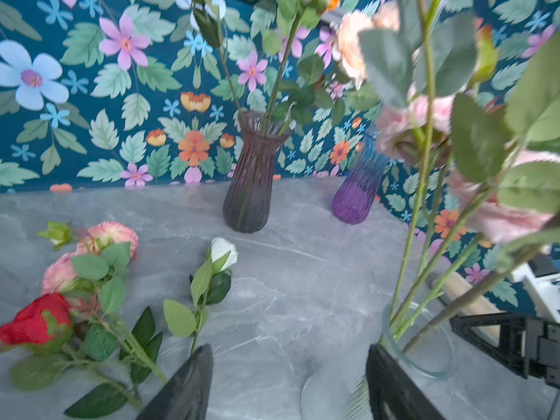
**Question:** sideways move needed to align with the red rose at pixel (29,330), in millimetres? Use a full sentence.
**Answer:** Lining my fingers up with the red rose at pixel (29,330) takes a sideways move of 287 millimetres left.

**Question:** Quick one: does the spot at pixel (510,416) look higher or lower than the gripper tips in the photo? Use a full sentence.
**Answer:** In the photo, the spot at pixel (510,416) appears lower than the gripper tips.

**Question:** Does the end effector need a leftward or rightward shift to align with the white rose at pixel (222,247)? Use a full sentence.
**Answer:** Compared with the jaws, the white rose at pixel (222,247) is off to the left.

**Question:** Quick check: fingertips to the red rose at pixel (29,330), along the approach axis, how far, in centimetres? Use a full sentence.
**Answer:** Only counting the approach direction, the red rose at pixel (29,330) is forward of the fingertip plane by 13.0 centimetres.

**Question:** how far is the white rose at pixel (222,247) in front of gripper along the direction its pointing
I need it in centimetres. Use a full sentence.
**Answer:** Looking down the gripper's axis, the fingertips are behind the white rose at pixel (222,247) by 29.6 centimetres.

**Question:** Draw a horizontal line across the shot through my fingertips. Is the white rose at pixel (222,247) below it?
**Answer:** No.

